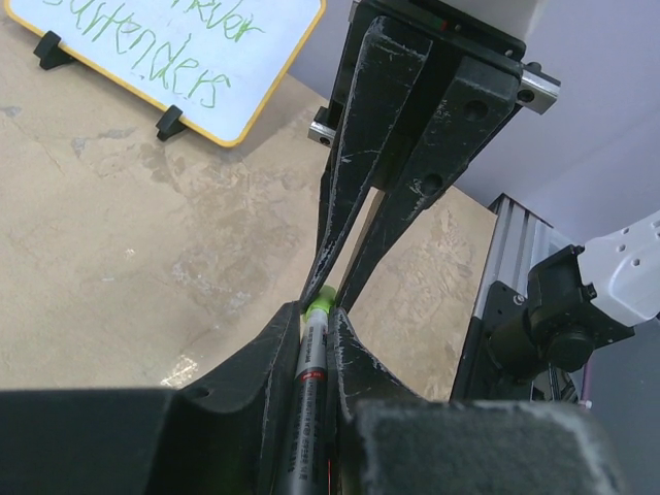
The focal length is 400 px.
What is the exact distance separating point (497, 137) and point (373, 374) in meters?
0.594

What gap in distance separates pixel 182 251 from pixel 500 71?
1.060ft

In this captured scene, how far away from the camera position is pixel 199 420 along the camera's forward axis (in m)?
0.044

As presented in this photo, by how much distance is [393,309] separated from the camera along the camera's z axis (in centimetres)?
43.8

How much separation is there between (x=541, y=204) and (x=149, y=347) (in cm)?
59.2

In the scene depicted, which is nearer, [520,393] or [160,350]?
[160,350]

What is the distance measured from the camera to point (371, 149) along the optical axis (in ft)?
0.507

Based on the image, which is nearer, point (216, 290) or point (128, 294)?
point (128, 294)

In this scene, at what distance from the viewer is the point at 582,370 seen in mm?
488

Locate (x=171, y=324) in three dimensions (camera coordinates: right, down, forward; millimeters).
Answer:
(-139, 62, 337)

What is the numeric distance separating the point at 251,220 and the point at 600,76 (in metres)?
0.467

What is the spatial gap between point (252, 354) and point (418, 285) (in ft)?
1.295

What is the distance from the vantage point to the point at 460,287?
0.500m

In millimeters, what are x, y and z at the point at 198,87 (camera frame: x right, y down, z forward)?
(-154, -183, 446)

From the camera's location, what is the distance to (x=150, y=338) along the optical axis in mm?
324

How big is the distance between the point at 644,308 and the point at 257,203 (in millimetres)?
370

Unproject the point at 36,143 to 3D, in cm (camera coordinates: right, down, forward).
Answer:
(-28.9, -10.3, 38.3)

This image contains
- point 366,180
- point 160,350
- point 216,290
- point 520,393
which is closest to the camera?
point 366,180

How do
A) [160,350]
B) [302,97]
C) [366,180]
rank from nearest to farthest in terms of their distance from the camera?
[366,180] → [160,350] → [302,97]

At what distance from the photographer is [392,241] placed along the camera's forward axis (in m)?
0.173

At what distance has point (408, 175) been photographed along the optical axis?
0.512 feet

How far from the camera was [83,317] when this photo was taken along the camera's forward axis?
31.3cm
